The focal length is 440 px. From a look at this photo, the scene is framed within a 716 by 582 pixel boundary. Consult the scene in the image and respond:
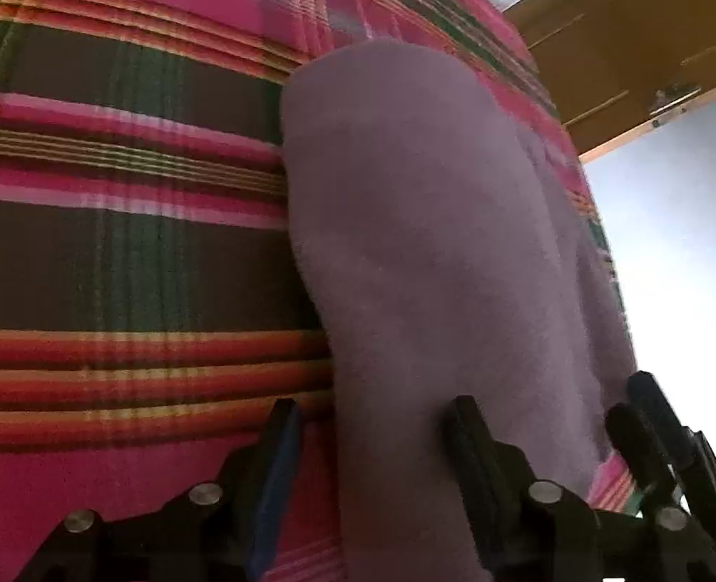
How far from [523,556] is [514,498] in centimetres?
1.5

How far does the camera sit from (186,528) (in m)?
0.069

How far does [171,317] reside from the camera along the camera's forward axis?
0.124 meters

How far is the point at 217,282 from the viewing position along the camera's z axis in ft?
0.453

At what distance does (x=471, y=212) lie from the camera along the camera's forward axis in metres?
0.151

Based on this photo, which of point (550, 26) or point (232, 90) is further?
point (550, 26)

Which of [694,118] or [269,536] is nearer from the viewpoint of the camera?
[269,536]

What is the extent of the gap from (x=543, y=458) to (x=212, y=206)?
15.4 cm

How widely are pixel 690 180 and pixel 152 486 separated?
61.11 inches

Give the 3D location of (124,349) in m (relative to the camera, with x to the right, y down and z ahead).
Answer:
(-0.066, 0.016, 0.111)

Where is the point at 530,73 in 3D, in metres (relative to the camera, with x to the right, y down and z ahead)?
(0.251, -0.320, 0.551)

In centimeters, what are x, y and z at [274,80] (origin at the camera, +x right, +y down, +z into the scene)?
(-4.0, -9.9, 18.7)

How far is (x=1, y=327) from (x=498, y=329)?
156 millimetres

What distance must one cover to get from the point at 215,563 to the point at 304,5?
27.4cm

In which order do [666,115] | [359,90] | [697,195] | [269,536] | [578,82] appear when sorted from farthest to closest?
[578,82], [697,195], [666,115], [359,90], [269,536]

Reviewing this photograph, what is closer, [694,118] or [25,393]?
[25,393]

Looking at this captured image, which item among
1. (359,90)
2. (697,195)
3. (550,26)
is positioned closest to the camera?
(359,90)

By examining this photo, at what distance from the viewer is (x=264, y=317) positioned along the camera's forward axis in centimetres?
14.6

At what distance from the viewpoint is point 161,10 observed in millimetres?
153

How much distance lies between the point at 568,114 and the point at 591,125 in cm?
11.7

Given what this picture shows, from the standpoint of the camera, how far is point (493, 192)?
15.9 cm

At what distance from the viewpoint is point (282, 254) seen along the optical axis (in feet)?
0.523

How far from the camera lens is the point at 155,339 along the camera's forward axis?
118mm
